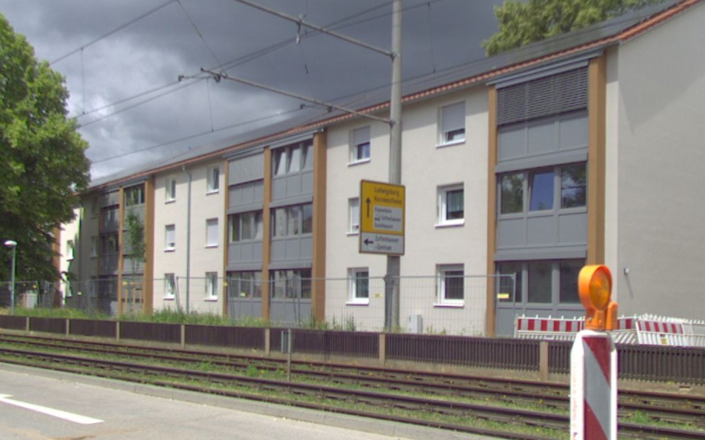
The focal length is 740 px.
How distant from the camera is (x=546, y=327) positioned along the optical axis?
55.5 feet

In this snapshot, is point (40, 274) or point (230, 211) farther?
point (40, 274)

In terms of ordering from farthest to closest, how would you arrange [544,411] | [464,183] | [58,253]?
[58,253] → [464,183] → [544,411]

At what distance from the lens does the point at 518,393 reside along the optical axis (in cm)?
1224

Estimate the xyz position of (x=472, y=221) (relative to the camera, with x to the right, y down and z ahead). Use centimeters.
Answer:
(381, 6, 2361)

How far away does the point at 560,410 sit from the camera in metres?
10.2

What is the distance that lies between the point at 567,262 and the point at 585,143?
3193 millimetres

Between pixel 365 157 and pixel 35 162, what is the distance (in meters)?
22.8

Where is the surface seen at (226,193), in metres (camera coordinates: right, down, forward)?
(-5.93, -1.19, 34.84)

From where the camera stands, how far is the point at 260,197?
108 ft

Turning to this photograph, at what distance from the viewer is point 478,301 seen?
23.2m

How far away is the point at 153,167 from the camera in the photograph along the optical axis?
45.7 m

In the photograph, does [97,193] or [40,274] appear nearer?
[40,274]

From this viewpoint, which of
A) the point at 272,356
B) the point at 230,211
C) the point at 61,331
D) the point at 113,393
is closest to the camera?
the point at 113,393

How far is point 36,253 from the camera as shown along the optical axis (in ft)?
140

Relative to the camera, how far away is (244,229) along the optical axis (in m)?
33.8

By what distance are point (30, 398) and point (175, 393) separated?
7.15 feet

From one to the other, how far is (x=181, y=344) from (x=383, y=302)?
790 centimetres

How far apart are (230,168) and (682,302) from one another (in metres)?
20.7

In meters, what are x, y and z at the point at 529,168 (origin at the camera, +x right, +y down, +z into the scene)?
(5.07, -1.43, 21.41)

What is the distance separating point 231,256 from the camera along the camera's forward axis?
34.4 m

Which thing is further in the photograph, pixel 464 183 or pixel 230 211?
pixel 230 211

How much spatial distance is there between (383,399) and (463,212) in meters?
13.7
